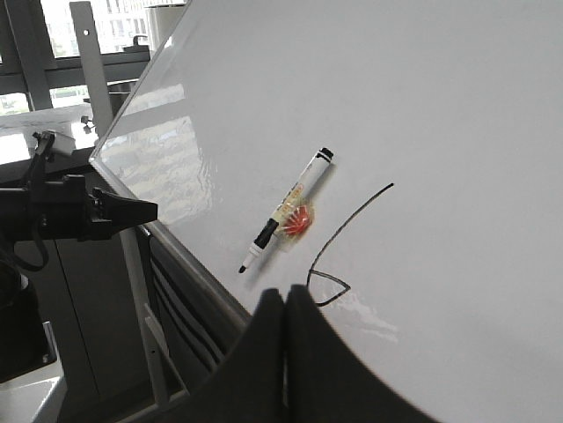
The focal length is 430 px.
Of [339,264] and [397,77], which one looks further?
[397,77]

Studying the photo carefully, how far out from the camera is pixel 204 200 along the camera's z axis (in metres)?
0.54

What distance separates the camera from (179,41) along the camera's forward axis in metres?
0.80

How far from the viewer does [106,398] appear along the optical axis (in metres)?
1.29

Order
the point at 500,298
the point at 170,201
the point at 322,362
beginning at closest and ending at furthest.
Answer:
the point at 322,362
the point at 500,298
the point at 170,201

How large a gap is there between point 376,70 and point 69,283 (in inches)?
38.61

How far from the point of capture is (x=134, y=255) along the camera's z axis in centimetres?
103.5

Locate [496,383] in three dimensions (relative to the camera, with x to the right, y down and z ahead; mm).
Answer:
(123, 105, 252)

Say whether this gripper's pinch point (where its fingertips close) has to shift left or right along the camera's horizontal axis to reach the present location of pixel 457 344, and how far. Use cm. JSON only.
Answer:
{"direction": "right", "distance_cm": 10.9}

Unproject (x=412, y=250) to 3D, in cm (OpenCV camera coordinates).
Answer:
(9.5, 3.6, 32.2)

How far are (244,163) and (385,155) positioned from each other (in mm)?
190

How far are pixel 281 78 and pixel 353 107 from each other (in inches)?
5.39

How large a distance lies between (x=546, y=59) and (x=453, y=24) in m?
0.09

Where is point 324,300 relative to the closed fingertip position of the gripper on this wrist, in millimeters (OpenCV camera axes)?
(31, 49, 235)

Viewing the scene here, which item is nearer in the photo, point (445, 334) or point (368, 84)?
point (445, 334)

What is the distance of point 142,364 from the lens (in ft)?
4.29

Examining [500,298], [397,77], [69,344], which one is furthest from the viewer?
[69,344]

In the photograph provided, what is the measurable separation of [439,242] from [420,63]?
17.1 cm

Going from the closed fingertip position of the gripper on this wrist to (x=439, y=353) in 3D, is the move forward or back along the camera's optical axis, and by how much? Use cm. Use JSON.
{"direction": "forward", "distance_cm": 16.2}

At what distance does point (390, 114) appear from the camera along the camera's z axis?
38.9cm

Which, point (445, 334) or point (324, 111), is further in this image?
point (324, 111)

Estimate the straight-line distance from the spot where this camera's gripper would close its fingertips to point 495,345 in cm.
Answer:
19.9

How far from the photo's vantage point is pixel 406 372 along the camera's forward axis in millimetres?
287

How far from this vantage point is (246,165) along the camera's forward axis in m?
0.50

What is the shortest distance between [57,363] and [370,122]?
433mm

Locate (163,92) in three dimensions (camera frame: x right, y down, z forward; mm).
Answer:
(-216, -194, 767)

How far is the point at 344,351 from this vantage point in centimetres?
8.2
